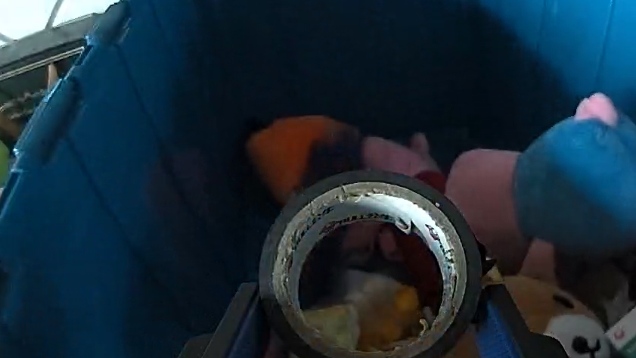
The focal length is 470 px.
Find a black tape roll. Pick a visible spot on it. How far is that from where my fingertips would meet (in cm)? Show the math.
Where the fingertips would meet: at (374, 292), depth ≈ 13.1 cm
Black tape roll: at (376, 196), depth ≈ 11.8 cm
Forward = object depth - fingertip depth = 11.8 - 13.1 = -1.3 cm
Right of the fingertips ≈ 0.1 cm
Down from the fingertips ≈ -2.8 cm
Straight-line distance = √(forward² + right² + down²) = √((-1.3)² + 0.1² + (-2.8)²) = 3.1 cm
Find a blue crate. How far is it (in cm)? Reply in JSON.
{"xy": [133, 216], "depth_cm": 24.1}
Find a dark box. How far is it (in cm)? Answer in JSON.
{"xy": [11, 76], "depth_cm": 54.9}
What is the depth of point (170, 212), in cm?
30.0
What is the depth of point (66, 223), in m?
0.171
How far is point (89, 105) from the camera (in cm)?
21.1
